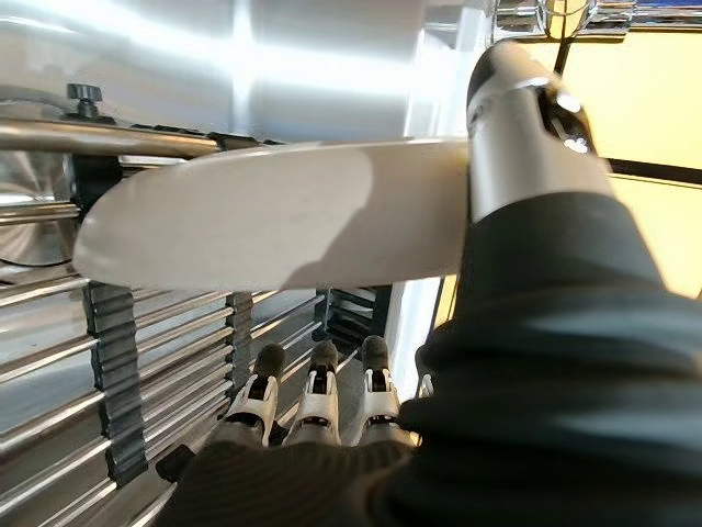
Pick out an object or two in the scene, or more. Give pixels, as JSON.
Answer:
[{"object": "white plate", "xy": [274, 214]}]

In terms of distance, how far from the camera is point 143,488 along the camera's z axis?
0.654 ft

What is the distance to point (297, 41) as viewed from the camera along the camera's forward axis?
299 mm

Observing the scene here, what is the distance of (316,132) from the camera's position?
0.306m

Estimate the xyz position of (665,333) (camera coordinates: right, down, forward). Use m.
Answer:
(0.040, 0.008, 0.042)

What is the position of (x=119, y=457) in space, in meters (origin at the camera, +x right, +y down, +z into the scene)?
(-0.129, 0.109, 0.194)

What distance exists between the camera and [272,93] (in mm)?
318

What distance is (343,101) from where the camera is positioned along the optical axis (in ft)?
0.965

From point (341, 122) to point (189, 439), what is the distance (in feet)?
0.911

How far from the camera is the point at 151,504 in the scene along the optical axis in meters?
0.193

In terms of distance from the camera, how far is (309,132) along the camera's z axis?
30.9cm

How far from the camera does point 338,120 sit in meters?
0.298

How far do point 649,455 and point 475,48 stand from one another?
32.8cm
